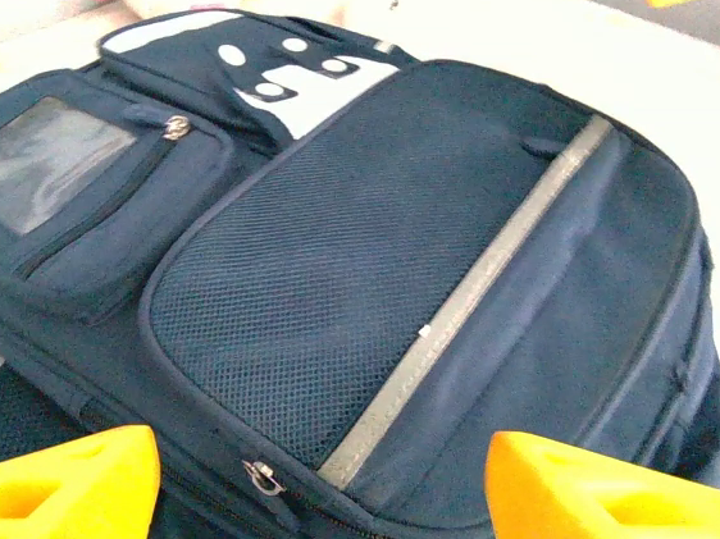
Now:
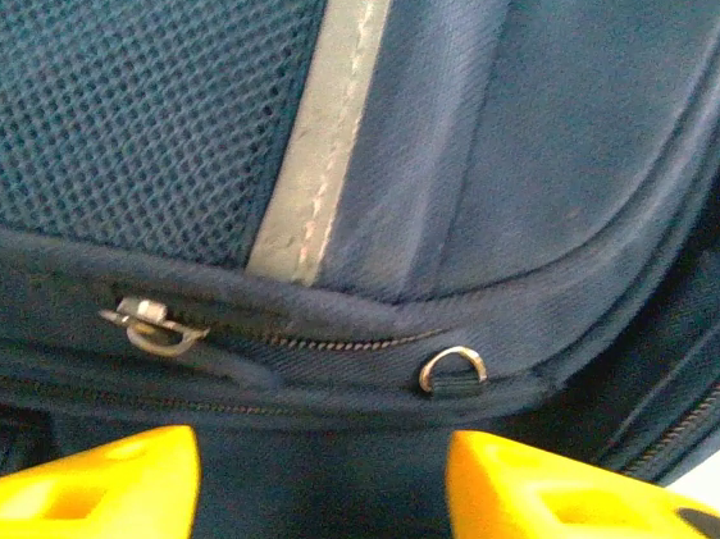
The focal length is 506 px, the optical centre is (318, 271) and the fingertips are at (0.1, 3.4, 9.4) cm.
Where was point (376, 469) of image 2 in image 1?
out of view
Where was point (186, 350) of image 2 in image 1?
[272, 495]
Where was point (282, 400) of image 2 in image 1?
out of view
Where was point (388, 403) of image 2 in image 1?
out of view
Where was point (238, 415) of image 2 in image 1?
out of view
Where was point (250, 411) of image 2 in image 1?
out of view
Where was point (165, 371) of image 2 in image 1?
[245, 499]
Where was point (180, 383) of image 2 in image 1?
[246, 506]
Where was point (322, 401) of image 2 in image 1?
out of view
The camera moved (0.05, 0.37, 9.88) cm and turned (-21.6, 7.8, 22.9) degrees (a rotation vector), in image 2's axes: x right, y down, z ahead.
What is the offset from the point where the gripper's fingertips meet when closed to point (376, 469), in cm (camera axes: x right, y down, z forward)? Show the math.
In image 1: out of view, so can't triangulate
Depth ≈ 10.6 cm
Right of the camera = (x − centre x) × depth ÷ focal length = (376 − 318) × 10.6 ÷ 506 = 1.2 cm
Down from the camera = (y − centre y) × depth ÷ focal length = (469 − 271) × 10.6 ÷ 506 = 4.1 cm
From the fingertips = (right, down, depth) − fingertips = (1.2, 4.1, 10.6) − (0.1, 3.4, 9.4) = (1.1, 0.7, 1.2) cm
Between the fingers? maybe
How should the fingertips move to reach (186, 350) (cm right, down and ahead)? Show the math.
In image 1: (272, 495)
Lens distortion: small
Without the rotation = (272, 495) rotated by (21.6, -7.8, -22.9) degrees = (258, 310)
Shift in x = 258 − 186 = 72 px
Pixels from centre = 258 − 318 = -60 px
Depth = (focal length × move right − pixels from centre × move ahead) ÷ shift = (506 × 0.05 − (-60) × 9.88) ÷ 72 = (25.3 − (-592.8)) ÷ 72 = 618.1 ÷ 72 = 8.6 cm
Right of the camera = (x − centre x) × depth ÷ focal length = (186 − 318) × 8.6 ÷ 506 = -2.2 cm
Down from the camera = (y − centre y) × depth ÷ focal length = (350 − 271) × 8.6 ÷ 506 = 1.3 cm
From the fingertips = (right, down, depth) − fingertips = (-2.2, 1.3, 8.6) − (0.1, 3.4, 9.4) = (-2.3, -2.1, -0.8) cm
Between the fingers? no
